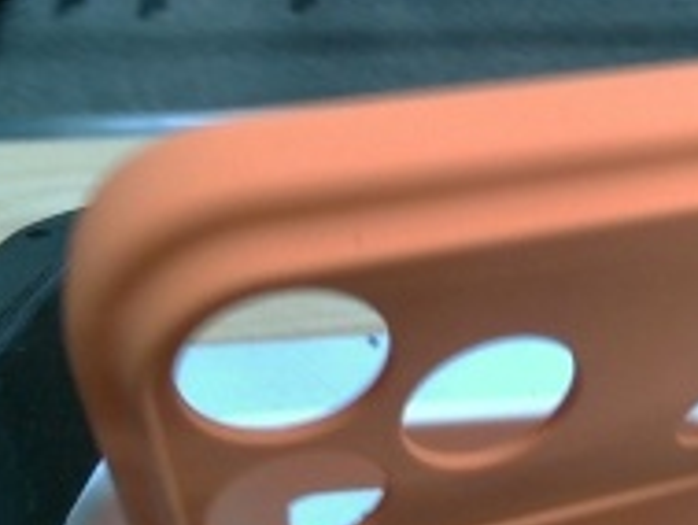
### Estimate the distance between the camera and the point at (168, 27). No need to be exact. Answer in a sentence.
Its depth is about 136 cm.

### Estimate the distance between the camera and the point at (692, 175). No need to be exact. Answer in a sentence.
It's about 6 cm away.

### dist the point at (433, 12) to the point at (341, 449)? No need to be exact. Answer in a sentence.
They're about 143 cm apart.

